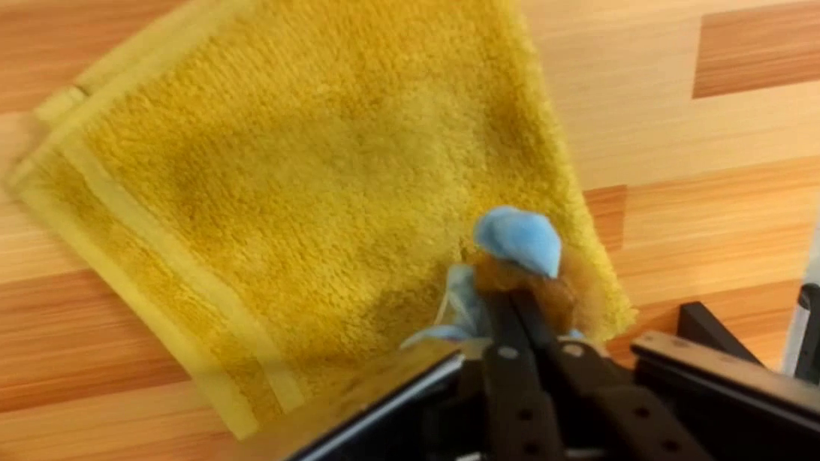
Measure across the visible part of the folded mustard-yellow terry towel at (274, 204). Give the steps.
True size ~ 18.0 cm
Endpoints: (80, 257), (559, 127)
Size in the image = sqrt((559 - 80)**2 + (257 - 127)**2) = 496 px
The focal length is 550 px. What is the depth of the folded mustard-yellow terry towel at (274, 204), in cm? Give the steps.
Depth = focal length * true size / size in the image = 550 * 18.0 / 496 = 20.0 cm
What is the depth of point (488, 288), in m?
0.180
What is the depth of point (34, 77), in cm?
17.6
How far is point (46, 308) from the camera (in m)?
0.219
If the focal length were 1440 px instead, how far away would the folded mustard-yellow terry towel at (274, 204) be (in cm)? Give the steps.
Depth = focal length * true size / size in the image = 1440 * 18.0 / 496 = 52.3 cm
